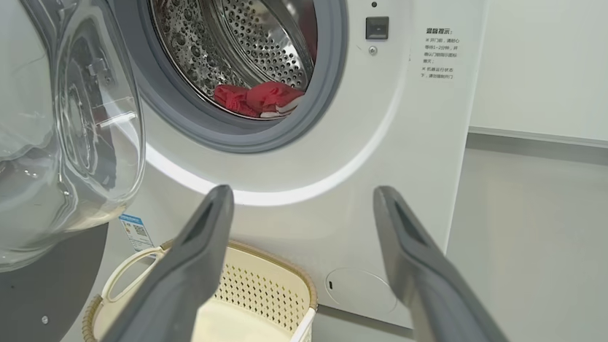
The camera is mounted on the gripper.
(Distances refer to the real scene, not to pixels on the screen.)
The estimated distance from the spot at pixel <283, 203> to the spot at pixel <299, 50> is 15 inches.
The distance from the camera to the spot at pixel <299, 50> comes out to 28 inches.
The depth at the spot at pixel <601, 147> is 36 inches.
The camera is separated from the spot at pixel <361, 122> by 15 inches.
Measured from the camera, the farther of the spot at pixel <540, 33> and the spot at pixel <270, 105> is the spot at pixel <540, 33>.
